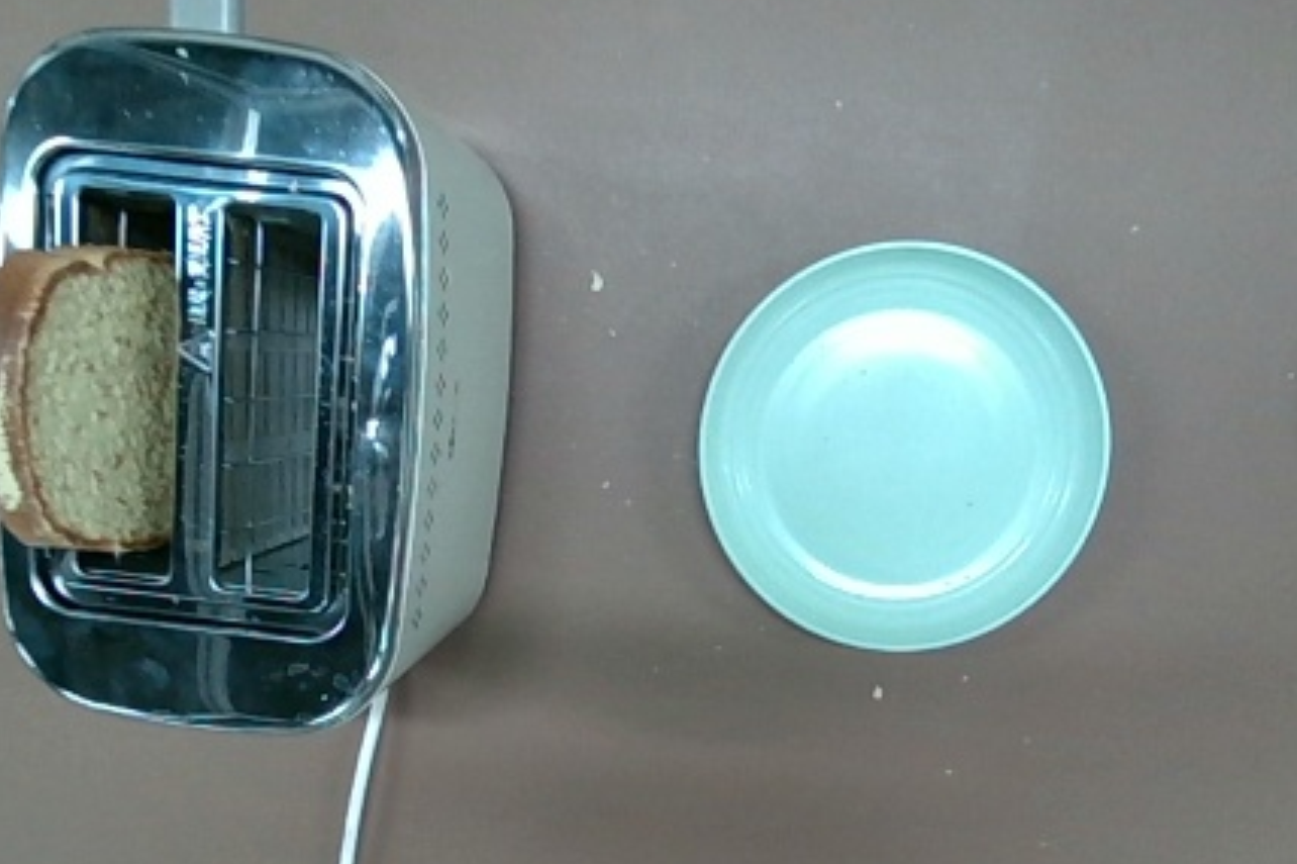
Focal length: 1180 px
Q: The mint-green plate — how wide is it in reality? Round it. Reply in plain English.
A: I'd estimate 0.20 m.
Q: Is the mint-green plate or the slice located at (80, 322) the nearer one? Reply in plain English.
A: Going with the slice.
